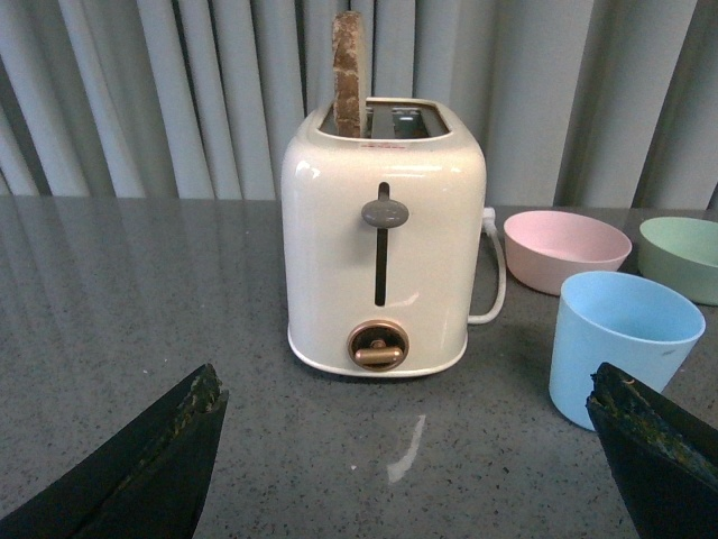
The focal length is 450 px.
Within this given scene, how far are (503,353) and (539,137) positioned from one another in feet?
1.16

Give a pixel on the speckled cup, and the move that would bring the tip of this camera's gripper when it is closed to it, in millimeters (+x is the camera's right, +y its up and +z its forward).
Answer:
(619, 347), offset (130, -17, 135)

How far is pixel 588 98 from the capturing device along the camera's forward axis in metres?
0.58

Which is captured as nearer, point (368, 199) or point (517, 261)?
point (368, 199)

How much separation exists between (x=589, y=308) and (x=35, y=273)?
50.9 cm

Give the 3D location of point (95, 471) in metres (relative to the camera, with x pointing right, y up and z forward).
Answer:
(-0.040, -0.029, 0.067)

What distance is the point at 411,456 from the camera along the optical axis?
0.26m

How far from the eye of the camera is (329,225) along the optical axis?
25.3 centimetres

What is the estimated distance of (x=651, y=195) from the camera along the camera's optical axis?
63.1cm

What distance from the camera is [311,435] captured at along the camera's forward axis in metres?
0.28

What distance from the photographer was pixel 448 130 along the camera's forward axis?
0.30 metres

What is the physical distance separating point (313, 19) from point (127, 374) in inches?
16.64

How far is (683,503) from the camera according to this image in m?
0.07

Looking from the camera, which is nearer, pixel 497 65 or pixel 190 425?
pixel 190 425

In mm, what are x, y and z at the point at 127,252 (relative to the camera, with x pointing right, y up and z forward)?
(-257, 27, 494)

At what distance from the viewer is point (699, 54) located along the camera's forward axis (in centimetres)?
53.2

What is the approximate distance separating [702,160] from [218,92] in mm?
634

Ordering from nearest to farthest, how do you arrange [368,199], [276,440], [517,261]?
[368,199] < [276,440] < [517,261]
